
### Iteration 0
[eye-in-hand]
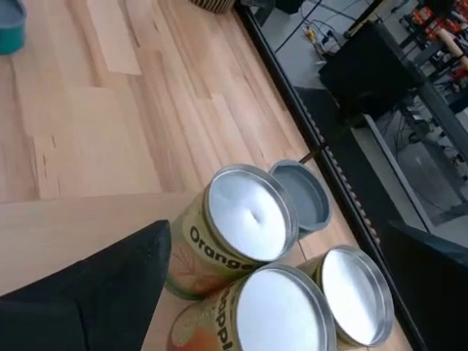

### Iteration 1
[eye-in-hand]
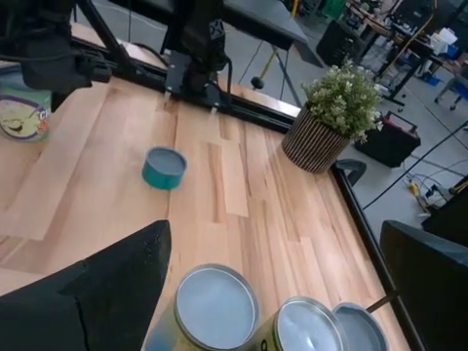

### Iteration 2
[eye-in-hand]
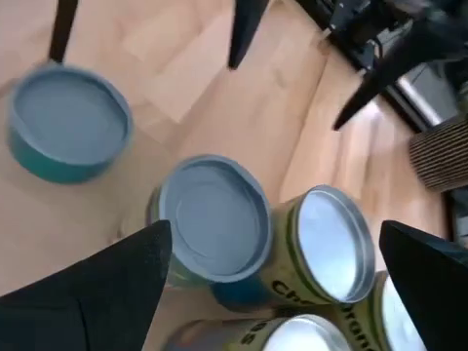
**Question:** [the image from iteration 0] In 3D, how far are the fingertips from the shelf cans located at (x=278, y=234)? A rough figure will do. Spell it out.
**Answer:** Ten centimetres.

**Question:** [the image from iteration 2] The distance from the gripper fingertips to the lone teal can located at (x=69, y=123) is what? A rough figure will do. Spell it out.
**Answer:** Fifteen centimetres.

